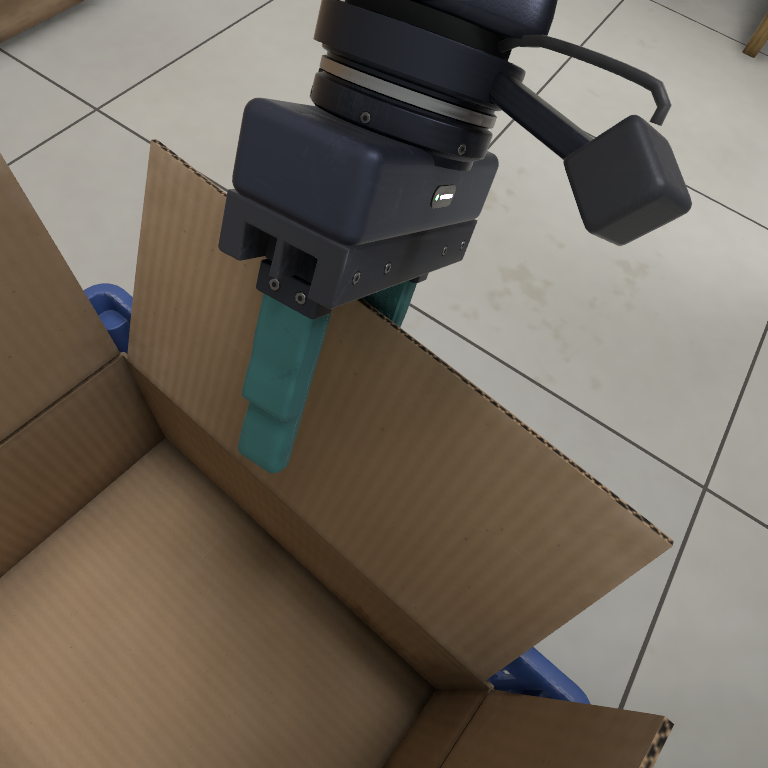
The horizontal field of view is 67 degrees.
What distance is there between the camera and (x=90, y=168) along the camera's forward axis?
2.139ft

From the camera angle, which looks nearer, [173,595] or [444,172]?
[444,172]

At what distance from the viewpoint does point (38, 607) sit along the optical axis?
42.7cm

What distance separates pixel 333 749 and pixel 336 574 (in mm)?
131

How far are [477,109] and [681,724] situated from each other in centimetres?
49.9

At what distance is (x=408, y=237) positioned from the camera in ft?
0.646

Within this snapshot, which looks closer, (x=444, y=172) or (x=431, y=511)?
(x=444, y=172)

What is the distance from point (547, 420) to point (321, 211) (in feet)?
1.499

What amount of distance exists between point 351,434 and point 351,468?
0.85 inches

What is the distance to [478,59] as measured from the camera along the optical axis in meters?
0.165

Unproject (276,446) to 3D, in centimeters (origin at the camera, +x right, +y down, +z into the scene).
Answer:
(-4.2, 2.4, 22.4)

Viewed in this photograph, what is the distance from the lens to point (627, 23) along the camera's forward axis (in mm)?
940

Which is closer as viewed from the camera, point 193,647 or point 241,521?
point 193,647

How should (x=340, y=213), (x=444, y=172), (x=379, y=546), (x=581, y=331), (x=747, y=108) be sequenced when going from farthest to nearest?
(x=747, y=108), (x=581, y=331), (x=379, y=546), (x=444, y=172), (x=340, y=213)

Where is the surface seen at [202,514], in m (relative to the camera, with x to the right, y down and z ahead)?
(-0.149, 0.107, 0.474)

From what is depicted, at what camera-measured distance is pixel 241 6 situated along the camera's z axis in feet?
2.721

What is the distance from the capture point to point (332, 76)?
18.2cm

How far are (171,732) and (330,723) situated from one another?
0.110 meters

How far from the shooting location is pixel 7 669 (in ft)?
1.335

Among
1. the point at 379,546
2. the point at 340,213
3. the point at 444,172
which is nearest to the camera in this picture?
the point at 340,213

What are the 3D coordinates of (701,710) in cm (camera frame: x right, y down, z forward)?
(25.7, 26.4, 46.7)

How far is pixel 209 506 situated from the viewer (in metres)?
0.478

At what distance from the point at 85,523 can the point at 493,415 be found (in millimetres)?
372
